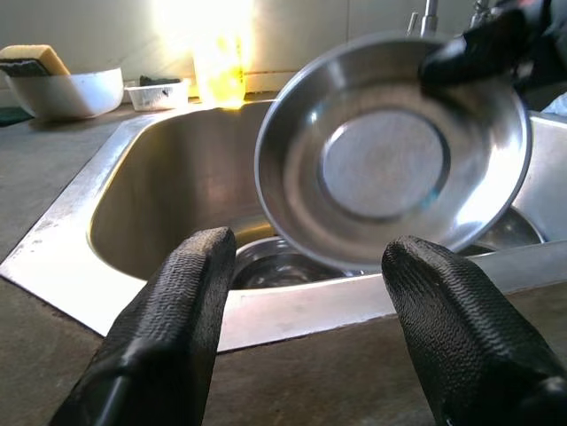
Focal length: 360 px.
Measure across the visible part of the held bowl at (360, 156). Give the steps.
Physical span ≈ 17.9 cm
Endpoints: (256, 183), (528, 115)
Apparent span = √((528 − 256)² + (183 − 115)²) = 280 px
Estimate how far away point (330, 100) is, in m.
0.278
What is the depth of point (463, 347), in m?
0.063
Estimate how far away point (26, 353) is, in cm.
11.5
